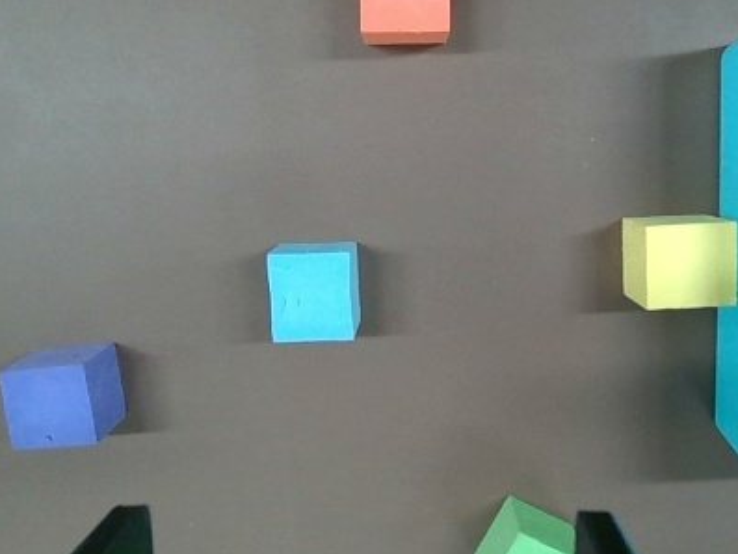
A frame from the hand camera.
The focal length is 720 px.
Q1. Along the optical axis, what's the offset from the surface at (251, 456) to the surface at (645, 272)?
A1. Around -10.3 cm.

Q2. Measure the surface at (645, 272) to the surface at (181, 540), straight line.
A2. Around 42.6 cm.

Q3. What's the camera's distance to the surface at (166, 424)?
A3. Around 58.7 cm.

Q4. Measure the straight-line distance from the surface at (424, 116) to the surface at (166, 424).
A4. Around 31.7 cm.

